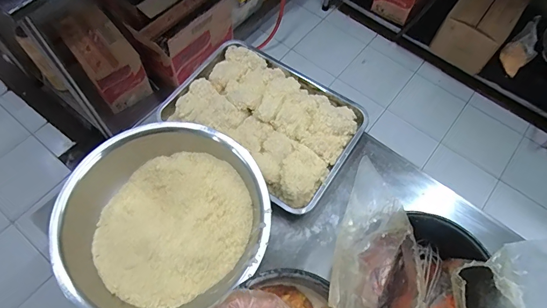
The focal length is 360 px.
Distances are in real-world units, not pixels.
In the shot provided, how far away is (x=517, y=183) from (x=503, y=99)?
0.421 m

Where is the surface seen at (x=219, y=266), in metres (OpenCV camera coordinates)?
(-0.096, 0.198, 0.646)

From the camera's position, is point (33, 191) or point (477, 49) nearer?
point (33, 191)

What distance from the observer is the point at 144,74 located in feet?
5.037

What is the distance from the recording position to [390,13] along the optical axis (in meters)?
1.818

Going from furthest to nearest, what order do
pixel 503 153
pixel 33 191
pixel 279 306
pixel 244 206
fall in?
pixel 503 153
pixel 33 191
pixel 244 206
pixel 279 306

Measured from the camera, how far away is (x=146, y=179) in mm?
706

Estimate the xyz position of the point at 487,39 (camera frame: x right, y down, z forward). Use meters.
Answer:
(0.972, -0.518, 1.656)

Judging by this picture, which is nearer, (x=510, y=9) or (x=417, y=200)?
(x=417, y=200)

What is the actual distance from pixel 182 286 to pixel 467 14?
5.551 ft

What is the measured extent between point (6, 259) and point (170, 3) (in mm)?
1179

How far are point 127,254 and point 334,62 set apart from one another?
1.518m

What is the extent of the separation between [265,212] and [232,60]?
15.45 inches

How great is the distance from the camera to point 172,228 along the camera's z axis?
661 mm

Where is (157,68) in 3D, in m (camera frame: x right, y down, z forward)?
(-0.498, -0.369, 1.569)

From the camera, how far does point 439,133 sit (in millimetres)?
1695

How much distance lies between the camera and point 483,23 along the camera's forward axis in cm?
164.1

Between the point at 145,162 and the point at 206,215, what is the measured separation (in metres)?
0.167

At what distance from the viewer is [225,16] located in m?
1.545

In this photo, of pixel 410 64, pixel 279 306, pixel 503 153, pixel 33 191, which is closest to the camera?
pixel 279 306

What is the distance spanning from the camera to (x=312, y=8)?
201.9cm

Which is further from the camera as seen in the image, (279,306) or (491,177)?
(491,177)

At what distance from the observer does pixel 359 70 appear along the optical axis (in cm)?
184.6
